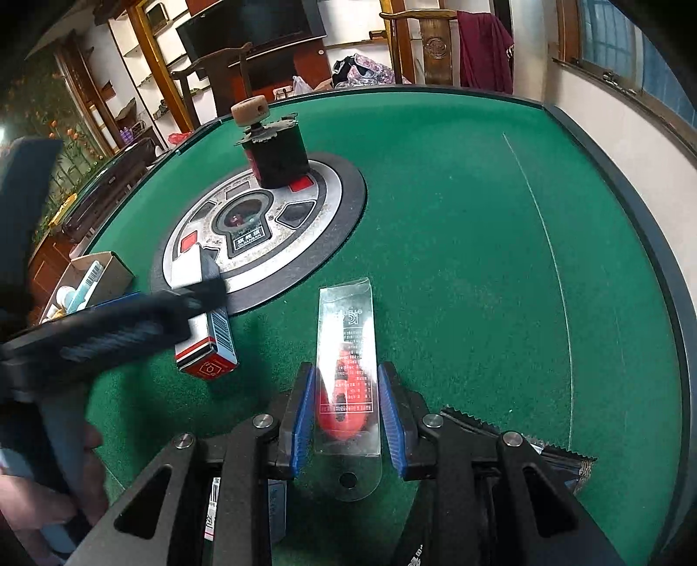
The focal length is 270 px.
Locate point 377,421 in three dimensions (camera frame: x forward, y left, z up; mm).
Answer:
(106, -14, -52)

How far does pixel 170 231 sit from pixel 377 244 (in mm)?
234

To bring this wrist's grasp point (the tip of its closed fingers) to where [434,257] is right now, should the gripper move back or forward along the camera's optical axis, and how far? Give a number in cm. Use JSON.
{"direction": "forward", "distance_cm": 3.1}

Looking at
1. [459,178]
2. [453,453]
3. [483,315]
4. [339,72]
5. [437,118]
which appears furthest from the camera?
[339,72]

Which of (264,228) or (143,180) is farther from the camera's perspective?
(143,180)

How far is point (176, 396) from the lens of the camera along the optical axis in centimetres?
14.1

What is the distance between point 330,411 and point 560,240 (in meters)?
0.195

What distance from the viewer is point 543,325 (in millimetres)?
121

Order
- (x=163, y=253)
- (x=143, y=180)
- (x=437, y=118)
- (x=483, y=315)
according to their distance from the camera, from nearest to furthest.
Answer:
(x=483, y=315) < (x=163, y=253) < (x=437, y=118) < (x=143, y=180)

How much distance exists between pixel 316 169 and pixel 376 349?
0.198 meters

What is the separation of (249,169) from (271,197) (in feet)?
0.310

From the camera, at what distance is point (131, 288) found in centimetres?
21.5

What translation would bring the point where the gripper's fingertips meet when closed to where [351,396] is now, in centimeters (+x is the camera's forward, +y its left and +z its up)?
(-1.6, -0.2, -0.6)

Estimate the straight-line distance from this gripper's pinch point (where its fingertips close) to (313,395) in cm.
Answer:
2.5

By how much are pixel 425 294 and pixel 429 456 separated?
0.098 metres

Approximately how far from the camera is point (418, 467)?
0.062 meters

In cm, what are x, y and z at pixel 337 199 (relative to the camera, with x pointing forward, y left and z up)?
(20.8, 0.5, 8.3)

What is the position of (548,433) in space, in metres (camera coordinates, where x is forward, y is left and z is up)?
(0.090, -0.100, -0.065)

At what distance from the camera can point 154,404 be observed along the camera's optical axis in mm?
140

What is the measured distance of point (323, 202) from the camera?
210mm

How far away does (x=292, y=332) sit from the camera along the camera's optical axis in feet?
0.494

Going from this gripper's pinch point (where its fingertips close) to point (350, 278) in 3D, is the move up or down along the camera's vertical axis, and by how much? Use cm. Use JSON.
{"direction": "up", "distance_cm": 5.0}

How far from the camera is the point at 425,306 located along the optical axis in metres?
0.143

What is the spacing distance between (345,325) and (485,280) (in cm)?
8.7

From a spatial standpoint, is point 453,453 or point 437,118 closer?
point 453,453

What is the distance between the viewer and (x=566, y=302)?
0.123 metres
